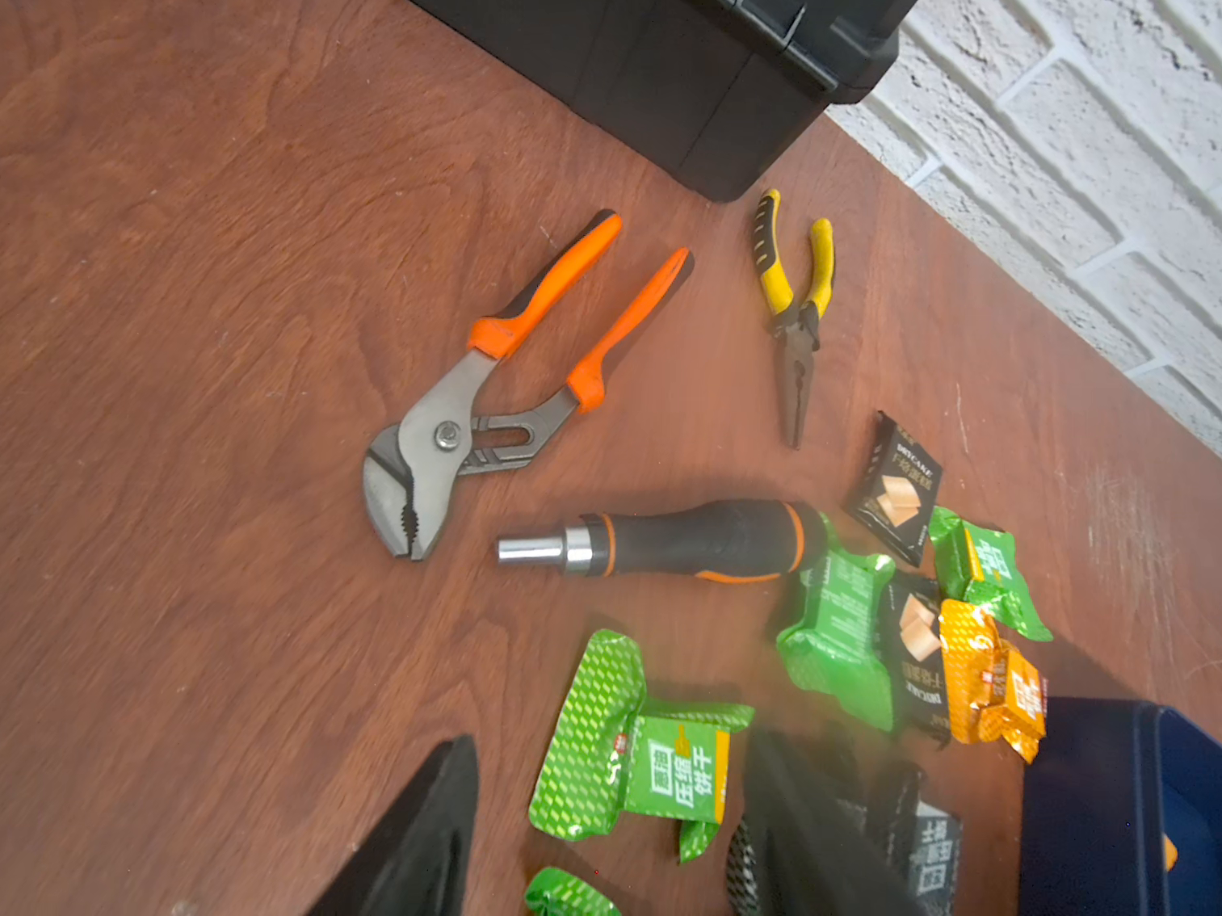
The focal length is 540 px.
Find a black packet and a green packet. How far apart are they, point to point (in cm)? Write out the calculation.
Black packet: at (894, 497), depth ~ 31.1 cm
Green packet: at (636, 752), depth ~ 20.3 cm
Offset across the image ~ 17.2 cm
Depth offset = 31.1 - 20.3 = 10.8 cm
Distance = sqrt(offset across the image**2 + depth offset**2) = sqrt(17.2**2 + 10.8**2) = 20.3 cm
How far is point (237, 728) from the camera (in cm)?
17.2
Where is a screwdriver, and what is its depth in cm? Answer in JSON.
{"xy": [737, 540], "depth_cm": 23.4}
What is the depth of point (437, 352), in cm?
23.8
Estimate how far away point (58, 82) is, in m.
0.208
